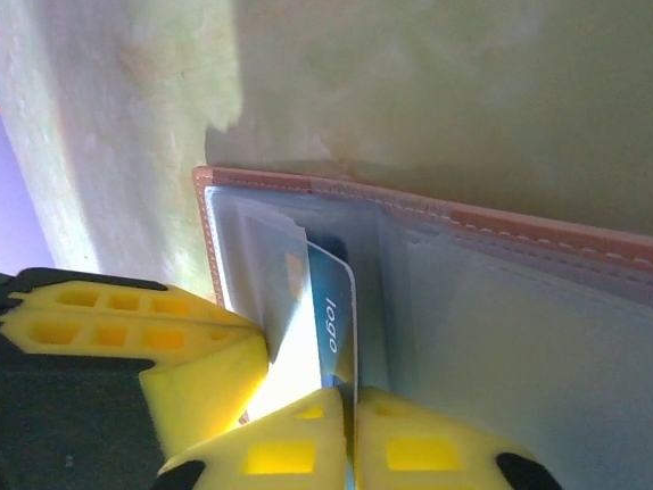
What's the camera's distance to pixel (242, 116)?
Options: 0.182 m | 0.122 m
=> 0.122 m
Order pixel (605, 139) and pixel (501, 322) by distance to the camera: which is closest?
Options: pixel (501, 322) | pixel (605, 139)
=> pixel (605, 139)
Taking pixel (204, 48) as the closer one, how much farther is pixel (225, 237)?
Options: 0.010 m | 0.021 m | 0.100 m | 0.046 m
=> 0.021 m
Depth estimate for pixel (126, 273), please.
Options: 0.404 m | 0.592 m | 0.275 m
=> 0.275 m
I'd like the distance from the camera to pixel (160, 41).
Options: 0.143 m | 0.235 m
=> 0.143 m
